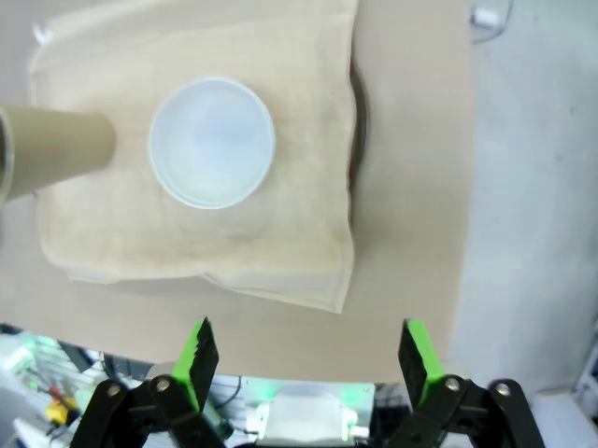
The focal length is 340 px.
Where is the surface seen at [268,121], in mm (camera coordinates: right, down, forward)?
(-26, -90, 269)

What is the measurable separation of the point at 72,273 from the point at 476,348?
1.556 m

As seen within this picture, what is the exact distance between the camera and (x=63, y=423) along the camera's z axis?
0.626 metres

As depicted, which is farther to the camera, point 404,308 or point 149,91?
point 404,308

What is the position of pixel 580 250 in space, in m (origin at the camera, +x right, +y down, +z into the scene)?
(1.281, 0.091, 1.167)

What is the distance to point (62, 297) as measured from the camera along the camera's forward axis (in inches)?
16.45

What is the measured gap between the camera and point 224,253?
33.9 centimetres

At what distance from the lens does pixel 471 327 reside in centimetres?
132.4

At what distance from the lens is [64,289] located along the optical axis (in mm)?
413

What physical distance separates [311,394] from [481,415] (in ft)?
1.723

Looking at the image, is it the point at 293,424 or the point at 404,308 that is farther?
the point at 293,424

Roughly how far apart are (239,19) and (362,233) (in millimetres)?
251

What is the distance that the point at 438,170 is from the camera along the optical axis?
0.317 m

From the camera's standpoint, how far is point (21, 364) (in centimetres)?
62.0

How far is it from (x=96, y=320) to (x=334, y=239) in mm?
362

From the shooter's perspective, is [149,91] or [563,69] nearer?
[149,91]

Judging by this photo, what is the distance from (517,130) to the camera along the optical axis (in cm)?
108.5

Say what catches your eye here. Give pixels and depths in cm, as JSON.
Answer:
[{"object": "bowl", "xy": [211, 140], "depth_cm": 31.3}]
